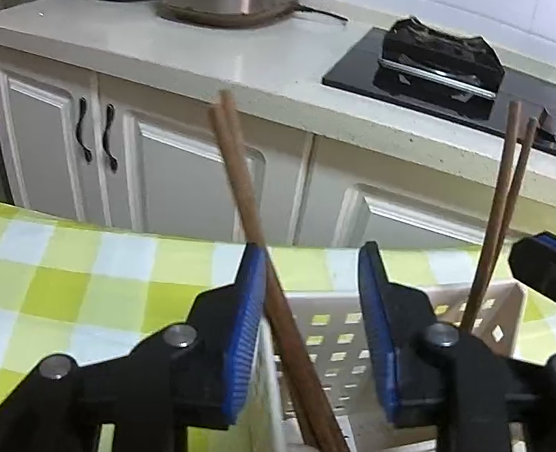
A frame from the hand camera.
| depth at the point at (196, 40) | 0.638 metres |
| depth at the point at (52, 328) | 0.310 metres |
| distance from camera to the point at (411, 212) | 0.566 metres |
